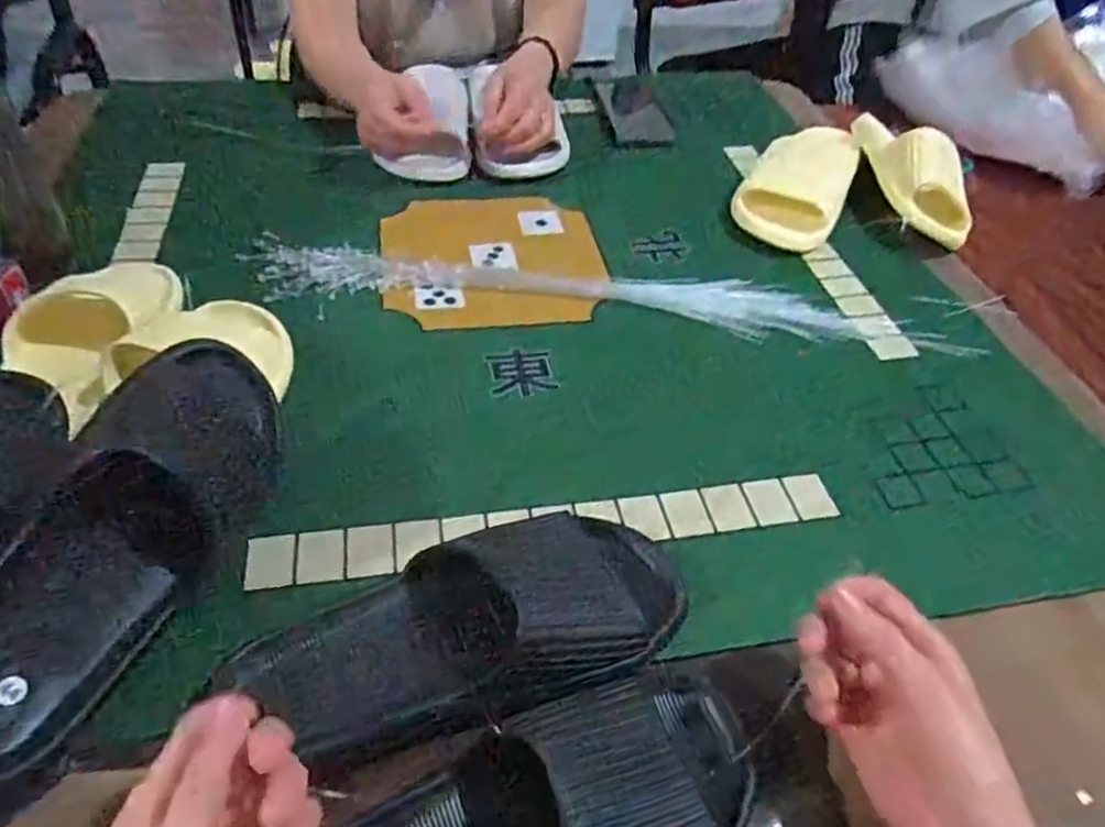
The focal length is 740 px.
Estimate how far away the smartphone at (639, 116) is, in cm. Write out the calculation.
Opposite edges: (593, 82), (673, 143)
True size across the line of sight: about 13.1 cm
Apparent size = sqrt((673 - 593)^2 + (143 - 82)^2) = 101 px
Distance = focal length * true size / apparent size = 740 * 13.1 / 101 = 96.0 cm
